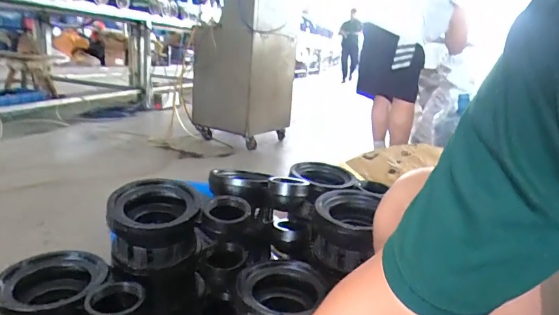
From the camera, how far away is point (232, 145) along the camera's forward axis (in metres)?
2.298

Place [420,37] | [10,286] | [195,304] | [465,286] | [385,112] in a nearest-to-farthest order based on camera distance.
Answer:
[465,286] → [10,286] → [195,304] → [420,37] → [385,112]

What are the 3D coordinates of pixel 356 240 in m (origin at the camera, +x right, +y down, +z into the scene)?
(0.118, 0.128, 0.604)

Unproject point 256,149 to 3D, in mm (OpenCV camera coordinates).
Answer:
(-140, -49, 2371)

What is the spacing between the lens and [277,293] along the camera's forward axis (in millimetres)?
631

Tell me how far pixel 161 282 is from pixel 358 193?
374mm

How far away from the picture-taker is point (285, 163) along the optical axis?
7.881 feet

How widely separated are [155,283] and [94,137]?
5.898ft

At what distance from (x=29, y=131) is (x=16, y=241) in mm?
1231

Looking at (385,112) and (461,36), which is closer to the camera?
(461,36)

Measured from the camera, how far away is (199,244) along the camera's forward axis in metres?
0.741

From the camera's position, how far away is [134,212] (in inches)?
25.89

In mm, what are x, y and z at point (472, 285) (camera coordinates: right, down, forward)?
(132, 87, 268)

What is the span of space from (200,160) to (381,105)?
101.9 centimetres

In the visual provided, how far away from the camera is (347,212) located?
2.305 feet

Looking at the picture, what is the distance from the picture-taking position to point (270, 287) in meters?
0.631

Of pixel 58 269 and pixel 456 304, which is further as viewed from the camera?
pixel 58 269

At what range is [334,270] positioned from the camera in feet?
2.096

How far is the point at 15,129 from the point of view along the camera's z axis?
203.2cm

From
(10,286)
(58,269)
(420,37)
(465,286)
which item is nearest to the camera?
(465,286)

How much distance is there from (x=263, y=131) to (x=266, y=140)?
68mm

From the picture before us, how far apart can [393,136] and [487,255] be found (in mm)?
1674

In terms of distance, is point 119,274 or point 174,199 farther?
point 174,199
